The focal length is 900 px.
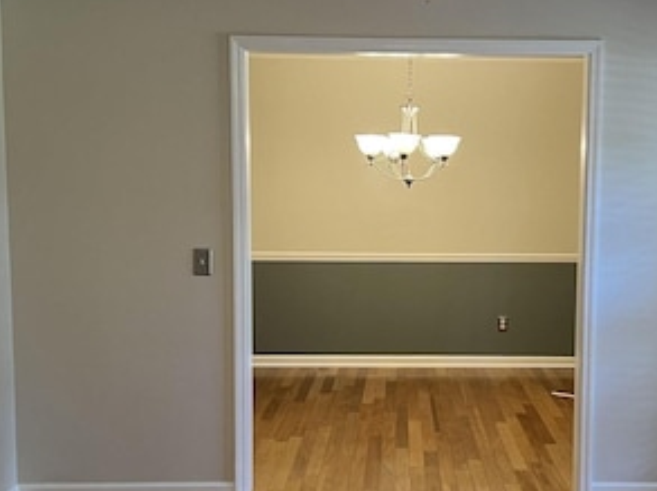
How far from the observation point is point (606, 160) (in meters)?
3.84

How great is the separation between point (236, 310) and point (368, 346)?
3151mm

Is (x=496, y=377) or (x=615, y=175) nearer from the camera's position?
(x=615, y=175)

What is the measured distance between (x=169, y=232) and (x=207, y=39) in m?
0.84

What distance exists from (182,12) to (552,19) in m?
1.58

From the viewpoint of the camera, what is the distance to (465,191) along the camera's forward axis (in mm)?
6930

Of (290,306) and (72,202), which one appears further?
(290,306)

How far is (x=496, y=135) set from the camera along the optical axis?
6.90 m

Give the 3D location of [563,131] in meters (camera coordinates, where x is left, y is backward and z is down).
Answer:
(-1.83, -6.88, -0.89)

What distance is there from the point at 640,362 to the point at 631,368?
50 mm

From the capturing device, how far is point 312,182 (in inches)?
277

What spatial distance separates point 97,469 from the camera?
409cm

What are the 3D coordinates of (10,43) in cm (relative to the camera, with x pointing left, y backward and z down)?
(133, -397, -84)

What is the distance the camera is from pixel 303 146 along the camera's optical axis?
706cm

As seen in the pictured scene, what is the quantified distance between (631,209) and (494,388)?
8.81ft

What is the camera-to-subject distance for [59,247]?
4.03 metres

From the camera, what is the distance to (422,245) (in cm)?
695

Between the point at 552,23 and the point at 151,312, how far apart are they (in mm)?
2152

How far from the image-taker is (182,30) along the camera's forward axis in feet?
12.9

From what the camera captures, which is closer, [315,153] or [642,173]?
[642,173]

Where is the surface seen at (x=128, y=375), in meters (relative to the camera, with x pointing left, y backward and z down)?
(0.88, -4.06, 0.58)
